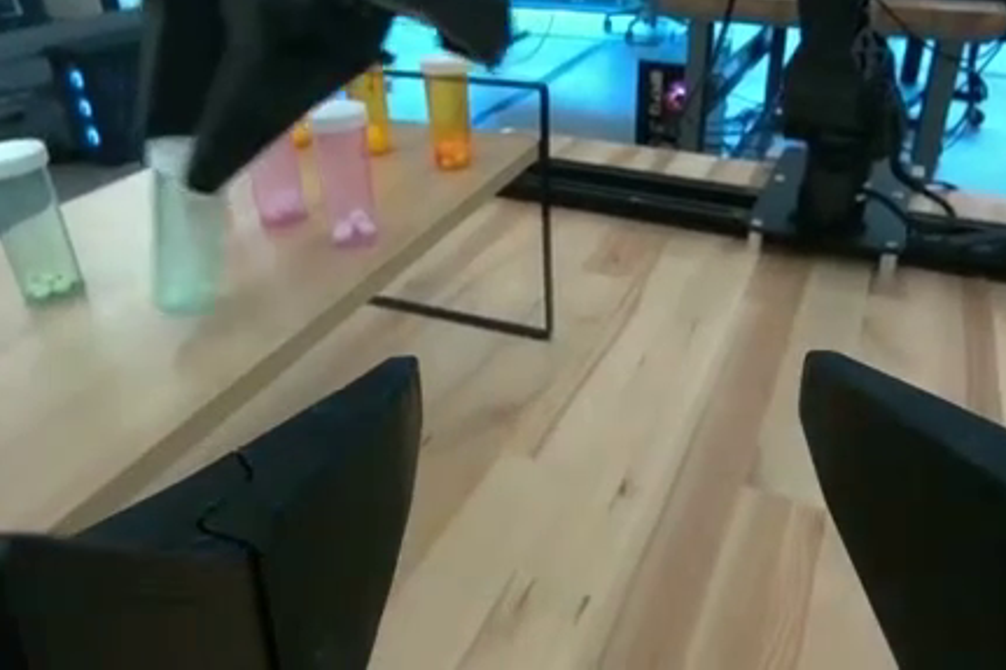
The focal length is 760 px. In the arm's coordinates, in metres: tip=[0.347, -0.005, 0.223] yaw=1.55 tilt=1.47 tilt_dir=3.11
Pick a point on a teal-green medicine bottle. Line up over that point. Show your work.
Teal-green medicine bottle: pixel (187, 232)
Where the gripper would land: below the picture
Gap right in the picture ~ -0.134 m
Gap up in the picture ~ 0.155 m
Picture right, in the arm's axes = (cos(yaw), sin(yaw)) = (cos(1.55), sin(1.55)) = (0.021, 1.000)
Picture up, in the arm's axes = (-sin(yaw), cos(yaw)) = (-1.000, 0.021)
Move = gap right * picture right + gap up * picture up = -0.134 * (0.021, 1.000) + 0.155 * (-1.000, 0.021) = (-0.158, -0.131) m
Target = tip + move = (0.347, -0.005) + (-0.158, -0.131) = (0.189, -0.136) m
Distance to move = sqrt((-0.158)**2 + (-0.131)**2) = 0.205 m
Already lined up (within 0.02 m)? 0.205 >= 0.02, so no
